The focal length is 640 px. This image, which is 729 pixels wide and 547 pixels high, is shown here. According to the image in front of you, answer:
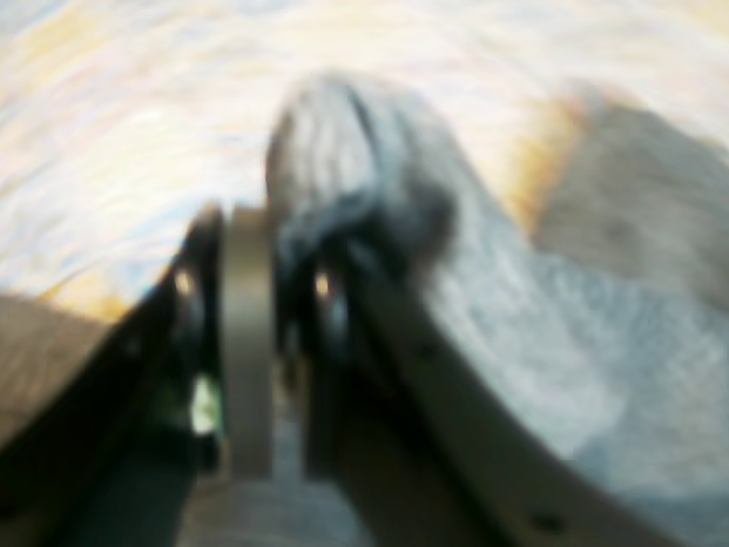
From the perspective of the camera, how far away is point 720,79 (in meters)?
0.39

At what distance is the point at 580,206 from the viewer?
0.35 meters

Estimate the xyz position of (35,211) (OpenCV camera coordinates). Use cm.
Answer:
(-21.8, -4.1, 40.2)

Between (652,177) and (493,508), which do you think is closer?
(493,508)

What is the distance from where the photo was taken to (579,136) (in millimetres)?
382

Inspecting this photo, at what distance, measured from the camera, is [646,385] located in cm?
30.2

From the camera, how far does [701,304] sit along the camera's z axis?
1.033ft

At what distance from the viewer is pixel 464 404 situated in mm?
74

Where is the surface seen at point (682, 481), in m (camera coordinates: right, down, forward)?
(0.118, 0.079, 0.260)

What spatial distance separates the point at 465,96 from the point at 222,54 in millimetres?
174

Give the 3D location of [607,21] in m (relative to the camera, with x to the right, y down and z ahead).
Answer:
(0.146, -0.154, 0.420)

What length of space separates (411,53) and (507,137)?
0.09 meters

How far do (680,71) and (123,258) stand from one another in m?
0.34

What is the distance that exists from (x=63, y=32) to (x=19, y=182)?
144mm

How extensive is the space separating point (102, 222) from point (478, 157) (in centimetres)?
23.3

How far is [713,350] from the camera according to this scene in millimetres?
307

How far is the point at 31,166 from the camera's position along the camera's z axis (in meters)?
0.42

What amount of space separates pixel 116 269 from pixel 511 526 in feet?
1.17

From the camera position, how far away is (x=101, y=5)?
0.49 metres
